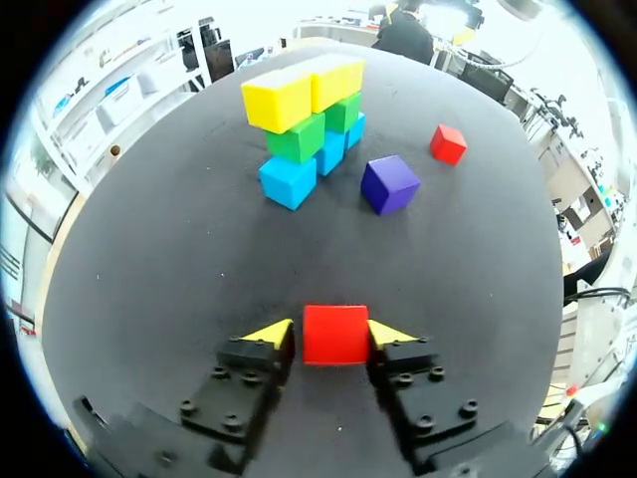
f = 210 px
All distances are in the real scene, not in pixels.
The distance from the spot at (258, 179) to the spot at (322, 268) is 10 cm.
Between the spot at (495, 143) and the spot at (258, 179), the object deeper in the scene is the spot at (495, 143).
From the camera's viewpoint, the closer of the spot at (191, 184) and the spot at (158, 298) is the spot at (158, 298).
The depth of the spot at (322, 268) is 14 cm.
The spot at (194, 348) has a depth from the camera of 11 cm.
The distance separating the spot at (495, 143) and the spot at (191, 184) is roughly 44 cm.
